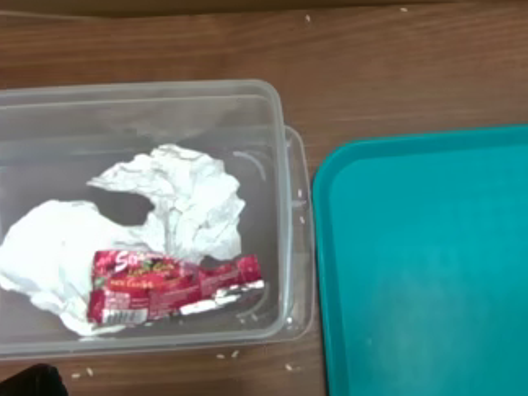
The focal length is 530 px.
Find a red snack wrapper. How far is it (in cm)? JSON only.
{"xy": [150, 286], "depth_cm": 41.5}
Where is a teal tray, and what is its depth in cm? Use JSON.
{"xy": [502, 277], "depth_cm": 45.2}
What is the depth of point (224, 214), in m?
0.455
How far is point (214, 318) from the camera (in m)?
0.437
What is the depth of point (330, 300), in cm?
44.2
